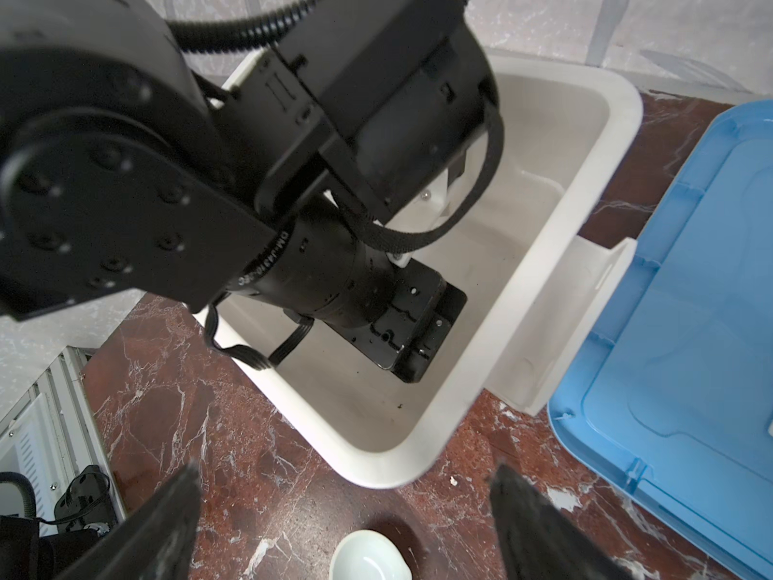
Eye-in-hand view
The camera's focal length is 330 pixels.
<question>Fingertips: closer than 5 inches to the blue lid?</question>
<answer>No</answer>
